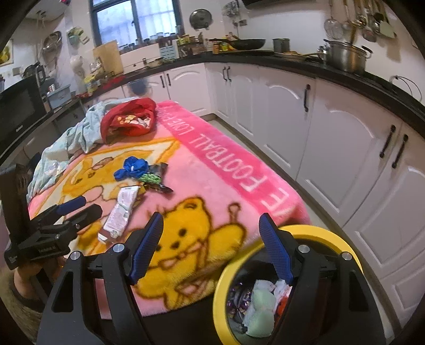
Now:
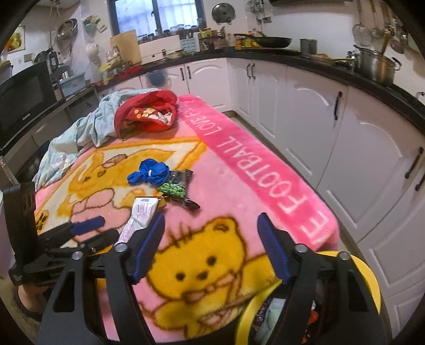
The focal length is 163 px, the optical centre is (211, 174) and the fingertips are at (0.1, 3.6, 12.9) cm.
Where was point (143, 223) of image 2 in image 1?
[127, 207]
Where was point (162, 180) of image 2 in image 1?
[142, 173]
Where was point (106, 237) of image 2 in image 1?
[89, 213]
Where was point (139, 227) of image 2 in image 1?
[123, 211]
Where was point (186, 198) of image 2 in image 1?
[161, 184]
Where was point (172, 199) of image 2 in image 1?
[150, 187]
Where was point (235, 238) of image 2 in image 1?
[202, 213]
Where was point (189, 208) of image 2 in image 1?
[164, 192]
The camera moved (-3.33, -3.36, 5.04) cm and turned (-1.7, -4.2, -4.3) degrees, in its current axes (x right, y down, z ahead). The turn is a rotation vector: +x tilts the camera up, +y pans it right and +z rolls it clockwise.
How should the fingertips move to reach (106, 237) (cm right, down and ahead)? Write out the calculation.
Same point in image 1: (89, 213)
Lens distortion: too large to triangulate
Depth by eye ≈ 14.5 cm
Right of the camera ≈ -11.7 cm
Down from the camera ≈ 7.1 cm
From the fingertips = (right, down, depth) - fingertips = (-11.7, 7.1, 14.5) - (0.1, 3.6, 12.9) = (-11.8, 3.5, 1.6) cm
If I closed now, would that point be between the fingertips? no
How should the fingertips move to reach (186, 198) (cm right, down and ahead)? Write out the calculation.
Same point in image 1: (161, 184)
Lens distortion: small
Corrected for the turn = (161, 184) rotated by (1.7, 4.2, 4.3) degrees = (173, 176)
Shift in y = 176 - 198 = -22 px
Pixels from centre = 176 - 174 = 2 px
Depth = (focal length · move down - pixels from centre · move ahead) / shift = (163 · (-3.36) - 2 · 5.04) / (-22) = (-547.68 - 10.08) / (-22) = -557.76 / (-22) = 25.4 cm
Right of the camera = (x - centre x) · depth / focal length = (186 - 211) · 25.4 / 163 = -3.9 cm
Down from the camera = (y - centre y) · depth / focal length = (198 - 174) · 25.4 / 163 = 3.7 cm
From the fingertips = (right, down, depth) - fingertips = (-3.9, 3.7, 25.4) - (0.1, 3.6, 12.9) = (-4.0, 0.1, 12.5) cm
If I closed now, would that point be between the fingertips? no
